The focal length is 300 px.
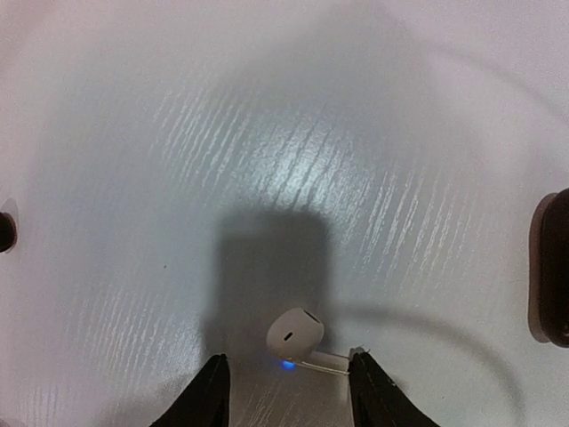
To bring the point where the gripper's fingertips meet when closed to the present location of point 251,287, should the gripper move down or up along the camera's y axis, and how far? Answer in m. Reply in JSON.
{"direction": "up", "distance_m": 0.028}

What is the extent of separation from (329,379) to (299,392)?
1.2cm

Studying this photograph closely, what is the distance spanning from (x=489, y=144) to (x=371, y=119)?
50 millimetres

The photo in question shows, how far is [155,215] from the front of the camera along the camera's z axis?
97 mm

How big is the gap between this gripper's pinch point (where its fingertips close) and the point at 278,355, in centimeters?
0.6

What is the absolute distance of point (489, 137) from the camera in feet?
0.32

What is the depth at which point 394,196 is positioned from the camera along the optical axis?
97 mm

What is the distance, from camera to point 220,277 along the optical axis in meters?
0.10

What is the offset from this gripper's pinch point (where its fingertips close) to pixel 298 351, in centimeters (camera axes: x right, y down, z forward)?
(0.3, -0.6, 0.2)

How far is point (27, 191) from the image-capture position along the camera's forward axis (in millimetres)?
97

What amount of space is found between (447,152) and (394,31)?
52 mm

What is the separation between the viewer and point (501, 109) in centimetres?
9.9

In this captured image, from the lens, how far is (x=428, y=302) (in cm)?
9.6

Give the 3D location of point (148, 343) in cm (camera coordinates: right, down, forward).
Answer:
(-5.0, 4.7, 9.5)

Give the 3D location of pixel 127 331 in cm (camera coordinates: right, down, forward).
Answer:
(-5.8, 4.4, 9.5)

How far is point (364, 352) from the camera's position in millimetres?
88

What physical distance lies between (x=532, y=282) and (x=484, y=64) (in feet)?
0.31

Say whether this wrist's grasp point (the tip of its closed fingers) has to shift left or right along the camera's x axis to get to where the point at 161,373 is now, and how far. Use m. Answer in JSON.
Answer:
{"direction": "left", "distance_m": 0.047}

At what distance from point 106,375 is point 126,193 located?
74 mm

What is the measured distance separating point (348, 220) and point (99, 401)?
0.13 meters

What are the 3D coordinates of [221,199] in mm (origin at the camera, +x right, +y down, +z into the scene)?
(-21, -4, 97)

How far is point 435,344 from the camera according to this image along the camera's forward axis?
0.10 metres
